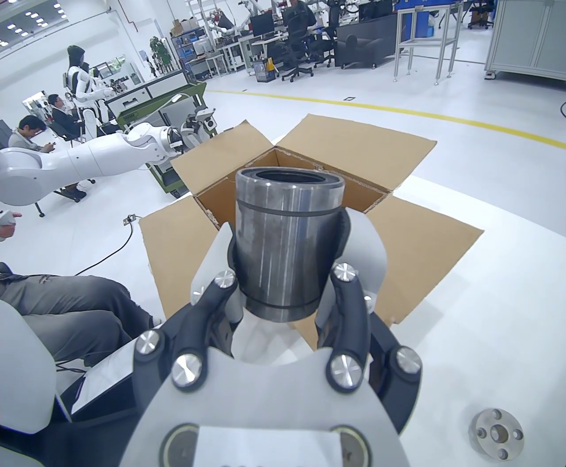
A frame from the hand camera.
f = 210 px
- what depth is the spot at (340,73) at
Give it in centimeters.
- It's roughly 376.3 cm from the lens.
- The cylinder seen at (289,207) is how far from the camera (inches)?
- 3.1 in.
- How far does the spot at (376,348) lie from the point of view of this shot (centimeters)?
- Close to 7.5 cm.
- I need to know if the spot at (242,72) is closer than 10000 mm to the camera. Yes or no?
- Yes
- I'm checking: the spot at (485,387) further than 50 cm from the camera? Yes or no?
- No
